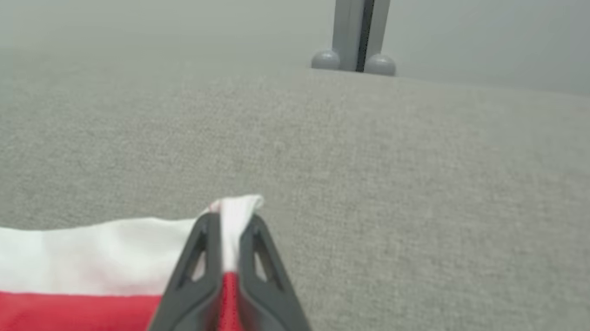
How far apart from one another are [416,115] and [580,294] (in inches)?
5.07

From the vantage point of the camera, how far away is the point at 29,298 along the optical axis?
5.23 inches

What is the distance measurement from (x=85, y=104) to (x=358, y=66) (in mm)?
431

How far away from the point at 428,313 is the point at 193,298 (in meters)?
0.102

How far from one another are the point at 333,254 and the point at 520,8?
468 millimetres

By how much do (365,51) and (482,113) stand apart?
35.1cm

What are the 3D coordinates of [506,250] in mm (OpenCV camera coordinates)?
(82, 34, 175)

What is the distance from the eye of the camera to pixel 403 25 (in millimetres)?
559

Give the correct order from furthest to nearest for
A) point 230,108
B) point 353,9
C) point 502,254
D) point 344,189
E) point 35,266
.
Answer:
1. point 353,9
2. point 230,108
3. point 344,189
4. point 502,254
5. point 35,266

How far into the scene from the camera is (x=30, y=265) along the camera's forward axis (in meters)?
0.146

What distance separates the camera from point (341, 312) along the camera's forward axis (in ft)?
0.484

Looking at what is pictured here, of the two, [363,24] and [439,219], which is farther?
[363,24]

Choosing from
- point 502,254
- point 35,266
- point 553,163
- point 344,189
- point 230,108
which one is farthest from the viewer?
point 230,108

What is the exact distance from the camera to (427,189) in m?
0.202

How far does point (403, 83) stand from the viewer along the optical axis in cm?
29.8

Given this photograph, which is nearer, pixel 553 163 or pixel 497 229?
pixel 497 229

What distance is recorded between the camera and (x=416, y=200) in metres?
0.195

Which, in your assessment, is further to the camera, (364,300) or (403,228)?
(403,228)

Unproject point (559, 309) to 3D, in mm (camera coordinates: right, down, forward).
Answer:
(91, 50, 154)

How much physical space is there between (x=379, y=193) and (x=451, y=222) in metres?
0.032

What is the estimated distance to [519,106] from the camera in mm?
275

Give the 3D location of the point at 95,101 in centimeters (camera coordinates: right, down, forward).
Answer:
(-12.9, -4.3, 26.5)

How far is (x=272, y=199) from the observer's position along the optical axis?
0.192 meters
